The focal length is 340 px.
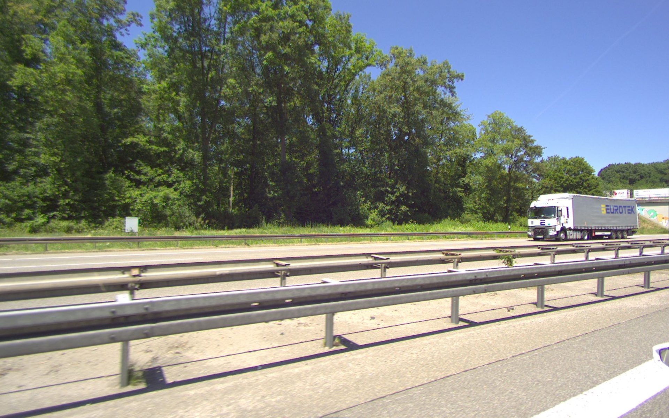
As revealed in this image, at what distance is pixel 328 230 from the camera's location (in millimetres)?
29849

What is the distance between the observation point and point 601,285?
7.45 meters

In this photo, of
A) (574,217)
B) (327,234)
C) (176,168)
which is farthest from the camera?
(176,168)

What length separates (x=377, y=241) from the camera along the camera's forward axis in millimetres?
25120

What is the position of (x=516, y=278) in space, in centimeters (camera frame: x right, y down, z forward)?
(260, 94, 497)

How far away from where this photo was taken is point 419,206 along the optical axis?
52968mm

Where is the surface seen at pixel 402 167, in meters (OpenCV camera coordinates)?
(8.64, -5.51, 44.96)

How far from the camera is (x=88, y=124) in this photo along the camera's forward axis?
103ft

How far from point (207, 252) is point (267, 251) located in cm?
277

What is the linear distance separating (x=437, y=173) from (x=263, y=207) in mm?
28388

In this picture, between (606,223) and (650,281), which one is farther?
(606,223)

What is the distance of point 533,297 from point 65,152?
115 ft

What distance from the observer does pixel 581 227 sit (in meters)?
31.5

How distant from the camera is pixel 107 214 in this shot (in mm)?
31051

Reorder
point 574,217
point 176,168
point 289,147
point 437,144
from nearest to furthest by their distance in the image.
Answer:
point 574,217
point 176,168
point 289,147
point 437,144

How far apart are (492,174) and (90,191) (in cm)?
5753

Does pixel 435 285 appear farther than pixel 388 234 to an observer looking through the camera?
No

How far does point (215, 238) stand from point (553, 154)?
8110 cm

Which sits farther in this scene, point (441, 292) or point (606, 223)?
point (606, 223)

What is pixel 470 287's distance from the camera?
4496mm

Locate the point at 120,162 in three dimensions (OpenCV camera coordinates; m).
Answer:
(-24.99, -5.44, 39.64)

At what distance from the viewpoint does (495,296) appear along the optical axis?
6.42m

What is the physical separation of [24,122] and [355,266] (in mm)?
41126
